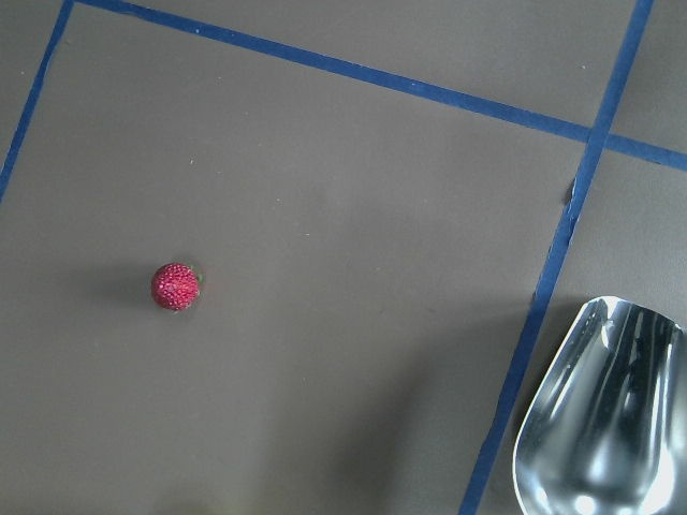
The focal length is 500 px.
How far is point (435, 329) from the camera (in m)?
0.321
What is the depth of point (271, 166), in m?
0.346
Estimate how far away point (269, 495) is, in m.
0.332
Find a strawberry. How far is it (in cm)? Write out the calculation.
Location: (175, 289)
Endpoints: (175, 263), (175, 310)
Size in pixels = 310 − 263 = 47 px
Real size ≈ 3.2 cm
Depth = focal length × real size ÷ size in pixels = 500 × 3.2 ÷ 47 = 34.0 cm
